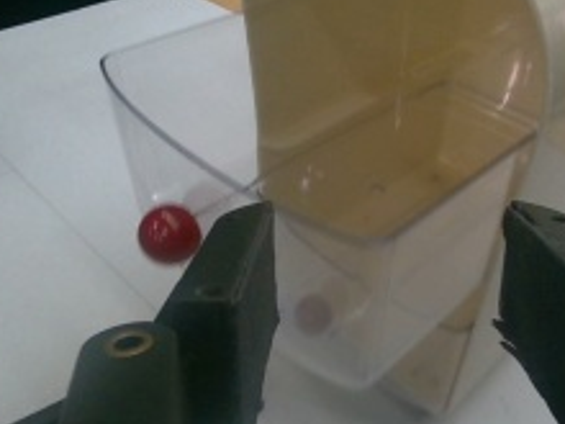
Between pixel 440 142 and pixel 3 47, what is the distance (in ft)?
1.428

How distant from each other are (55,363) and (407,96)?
23.0 cm

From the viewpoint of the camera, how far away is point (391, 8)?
26.4 centimetres

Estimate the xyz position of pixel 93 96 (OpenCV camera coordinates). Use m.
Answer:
(-0.157, -0.098, 0.491)

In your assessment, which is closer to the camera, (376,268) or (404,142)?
(376,268)

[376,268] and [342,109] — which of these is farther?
[342,109]

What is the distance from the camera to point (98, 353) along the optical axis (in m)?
0.070

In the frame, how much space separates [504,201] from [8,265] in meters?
0.294

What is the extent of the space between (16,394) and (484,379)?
22.7 centimetres

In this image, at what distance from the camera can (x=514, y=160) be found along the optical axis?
144 mm

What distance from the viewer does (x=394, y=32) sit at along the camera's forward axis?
0.273 m

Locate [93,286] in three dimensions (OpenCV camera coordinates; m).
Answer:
(-0.106, 0.042, 0.330)

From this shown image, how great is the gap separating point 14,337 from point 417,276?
246 millimetres

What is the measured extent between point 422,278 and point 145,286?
223 mm

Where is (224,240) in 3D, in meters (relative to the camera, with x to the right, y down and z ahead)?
(-0.009, 0.004, 0.089)

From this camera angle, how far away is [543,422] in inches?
9.89

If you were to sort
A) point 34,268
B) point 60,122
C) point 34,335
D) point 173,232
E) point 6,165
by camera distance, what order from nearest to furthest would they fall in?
point 173,232 → point 34,335 → point 34,268 → point 6,165 → point 60,122

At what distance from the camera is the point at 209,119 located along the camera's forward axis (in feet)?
0.737

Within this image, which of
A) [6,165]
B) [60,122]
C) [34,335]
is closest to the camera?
[34,335]

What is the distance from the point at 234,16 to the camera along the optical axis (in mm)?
210

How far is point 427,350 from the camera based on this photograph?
216 millimetres

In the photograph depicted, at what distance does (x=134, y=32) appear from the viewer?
588 millimetres
